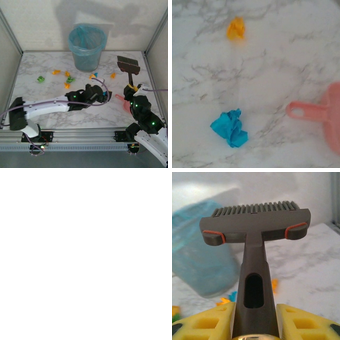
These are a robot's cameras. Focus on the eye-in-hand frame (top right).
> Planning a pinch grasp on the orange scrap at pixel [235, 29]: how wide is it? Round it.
approx. 3cm
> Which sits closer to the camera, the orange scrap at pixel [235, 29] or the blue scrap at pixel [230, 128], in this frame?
the blue scrap
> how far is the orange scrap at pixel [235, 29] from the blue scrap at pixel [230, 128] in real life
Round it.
approx. 20cm
